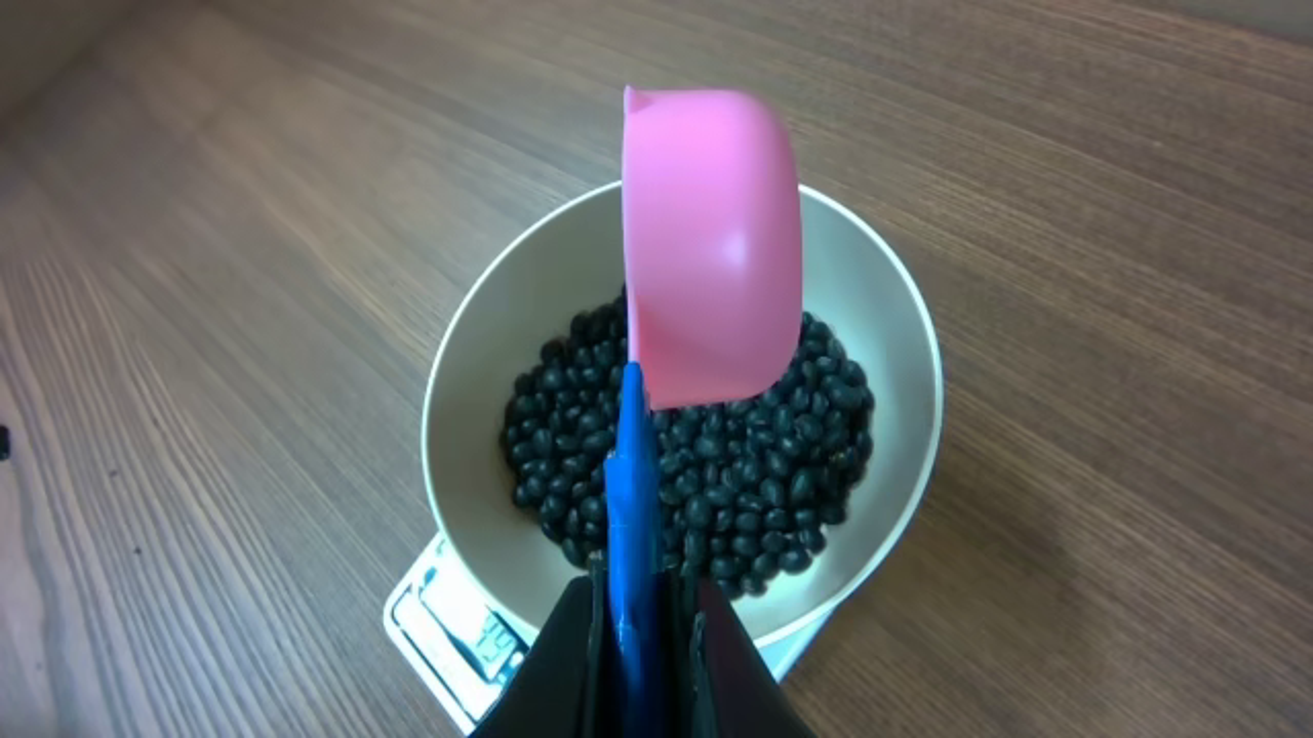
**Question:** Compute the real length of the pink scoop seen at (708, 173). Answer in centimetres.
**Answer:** My estimate is 6.6 centimetres.

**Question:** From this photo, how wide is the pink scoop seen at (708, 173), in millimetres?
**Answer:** It's about 35 millimetres across.

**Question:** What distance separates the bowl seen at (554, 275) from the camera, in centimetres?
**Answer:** Its depth is about 26.5 centimetres.

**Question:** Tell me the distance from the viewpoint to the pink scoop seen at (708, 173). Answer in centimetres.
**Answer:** Roughly 12.8 centimetres.

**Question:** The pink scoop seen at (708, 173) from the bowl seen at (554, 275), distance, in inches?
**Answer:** ~5.7 inches

